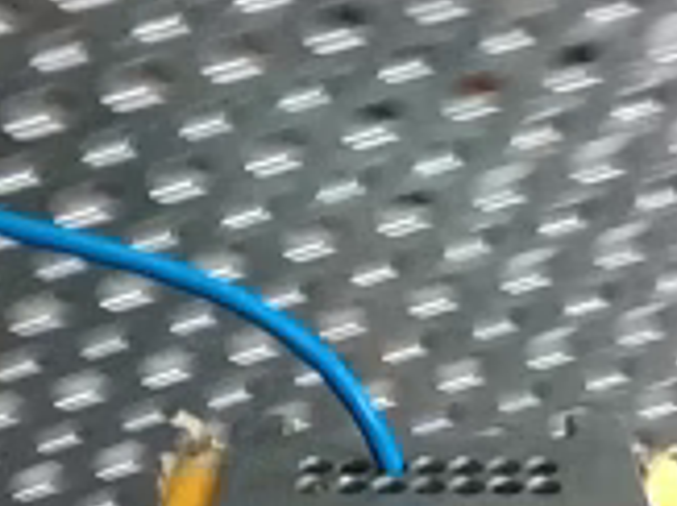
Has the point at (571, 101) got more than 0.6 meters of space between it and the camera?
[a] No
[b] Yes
[a]
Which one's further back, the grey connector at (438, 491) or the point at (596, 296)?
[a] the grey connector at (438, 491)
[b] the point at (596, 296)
[b]
